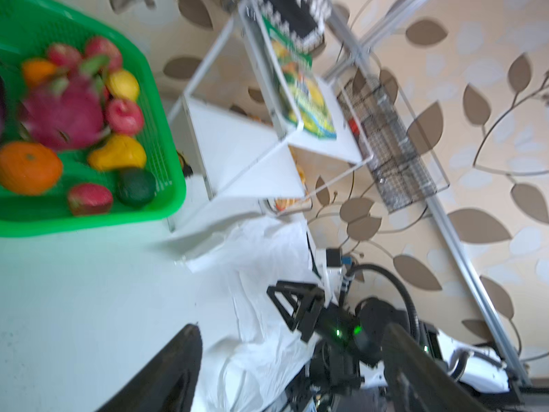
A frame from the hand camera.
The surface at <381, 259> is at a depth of 0.77 m.
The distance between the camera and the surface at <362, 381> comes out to 0.47 m.
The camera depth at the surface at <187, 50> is 0.57 m.
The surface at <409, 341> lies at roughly 0.08 m from the camera.
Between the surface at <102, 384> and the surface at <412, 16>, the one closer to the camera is the surface at <102, 384>.
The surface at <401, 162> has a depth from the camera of 0.67 m.
